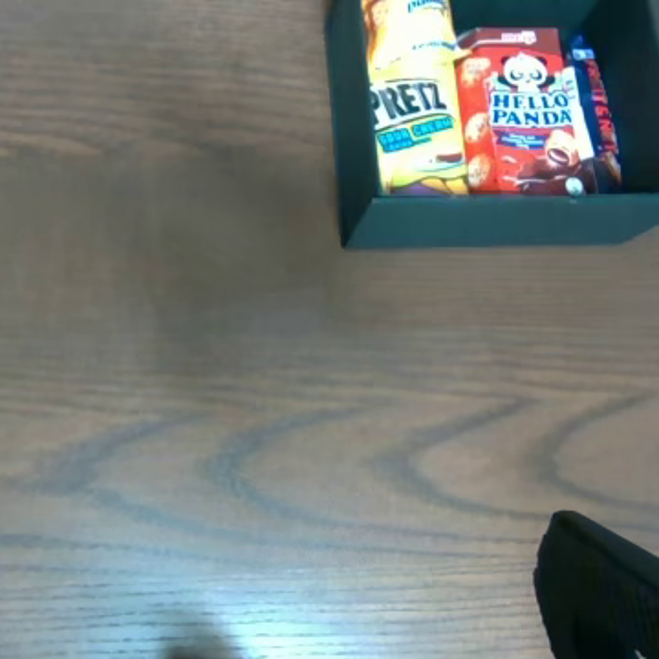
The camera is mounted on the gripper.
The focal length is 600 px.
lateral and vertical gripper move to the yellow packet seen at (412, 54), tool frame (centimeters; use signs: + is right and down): (+10, -6)
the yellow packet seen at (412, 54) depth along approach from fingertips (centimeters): 37
